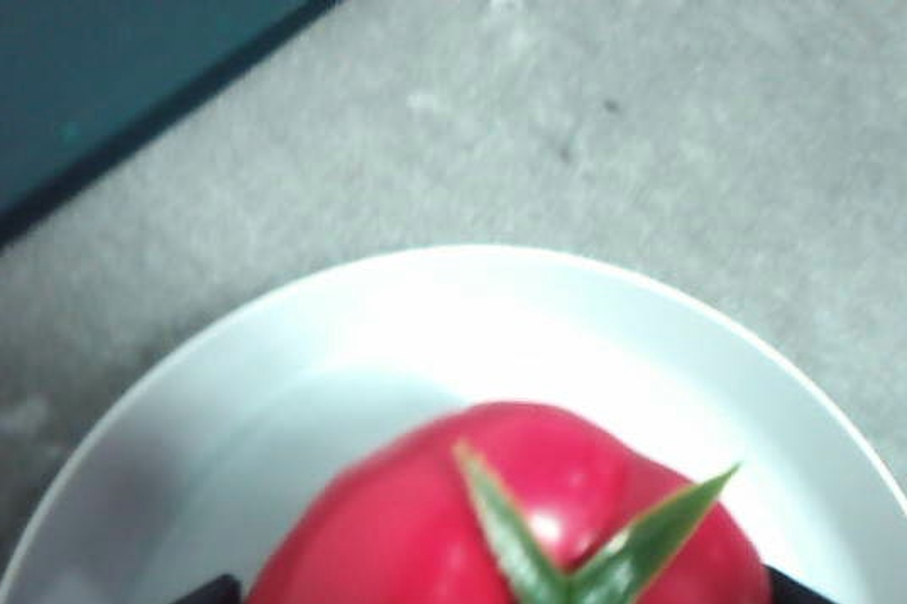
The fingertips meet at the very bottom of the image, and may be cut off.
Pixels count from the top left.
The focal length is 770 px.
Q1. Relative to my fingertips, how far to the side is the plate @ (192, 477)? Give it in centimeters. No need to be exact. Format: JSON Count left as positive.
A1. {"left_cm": 6}

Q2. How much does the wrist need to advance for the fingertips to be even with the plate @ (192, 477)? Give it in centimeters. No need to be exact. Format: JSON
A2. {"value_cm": 4}

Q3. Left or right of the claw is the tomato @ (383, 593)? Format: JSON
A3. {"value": "left"}

